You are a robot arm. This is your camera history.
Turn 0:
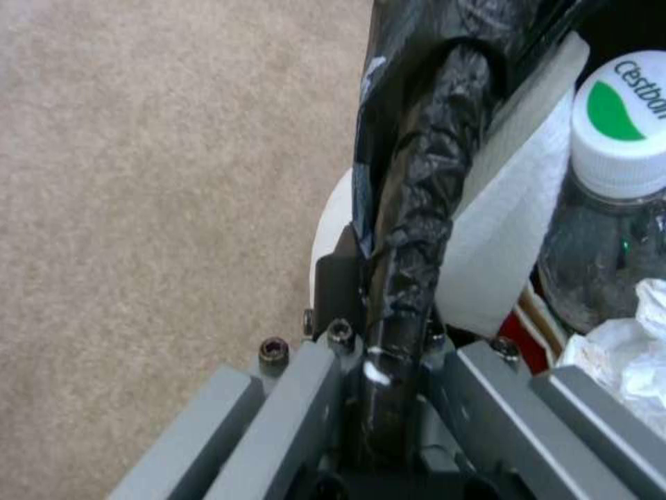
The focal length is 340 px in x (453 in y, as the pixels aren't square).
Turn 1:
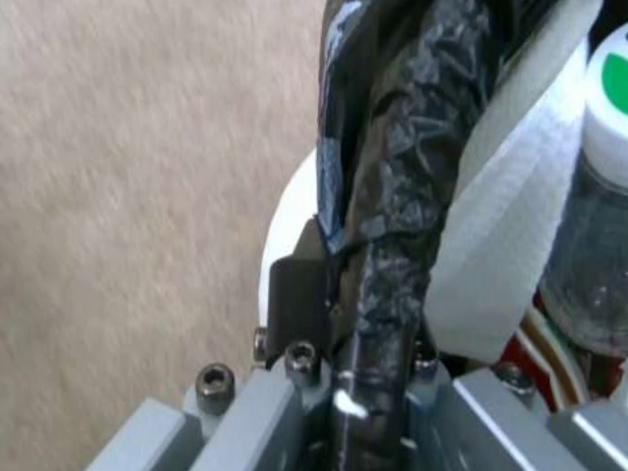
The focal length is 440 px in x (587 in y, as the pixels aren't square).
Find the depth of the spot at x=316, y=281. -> 119 mm
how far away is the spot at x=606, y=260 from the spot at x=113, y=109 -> 516 mm
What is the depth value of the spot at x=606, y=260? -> 146 mm
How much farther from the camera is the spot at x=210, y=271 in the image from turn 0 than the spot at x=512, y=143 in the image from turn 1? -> 281 mm
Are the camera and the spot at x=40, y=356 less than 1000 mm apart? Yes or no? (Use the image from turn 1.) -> yes
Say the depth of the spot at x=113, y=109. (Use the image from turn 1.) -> 519 mm
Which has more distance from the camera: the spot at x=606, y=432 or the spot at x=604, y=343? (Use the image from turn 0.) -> the spot at x=604, y=343
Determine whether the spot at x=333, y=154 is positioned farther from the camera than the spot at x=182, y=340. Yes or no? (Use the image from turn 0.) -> yes
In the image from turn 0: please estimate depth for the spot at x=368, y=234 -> 114 mm
